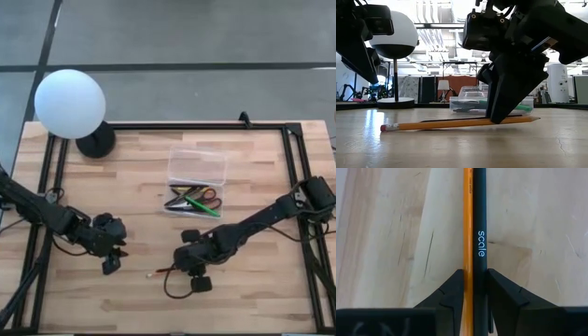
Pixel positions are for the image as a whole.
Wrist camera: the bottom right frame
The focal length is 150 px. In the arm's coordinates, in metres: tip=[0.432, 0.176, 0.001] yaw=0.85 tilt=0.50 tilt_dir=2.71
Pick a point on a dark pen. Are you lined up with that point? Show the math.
Dark pen: pixel (479, 228)
Going straight down, the gripper lands at: (479, 278)
Error right in the image ≈ 0.001 m
Error up in the image ≈ 0.032 m
Image right, in the arm's axes = (cos(yaw), sin(yaw)) = (cos(0.85), sin(0.85)) = (0.660, 0.751)
Image up, in the arm's axes = (-sin(yaw), cos(yaw)) = (-0.751, 0.660)
Move = error right × image right + error up × image up = 0.001 × (0.660, 0.751) + 0.032 × (-0.751, 0.660) = (-0.023, 0.022) m
Goal = tip + move = (0.432, 0.176) + (-0.023, 0.022) = (0.409, 0.198) m
Length of the move = √((-0.023)² + 0.022²) = 0.032 m
Lined up (within 0.02 m)? 0.032 ≥ 0.02, so no
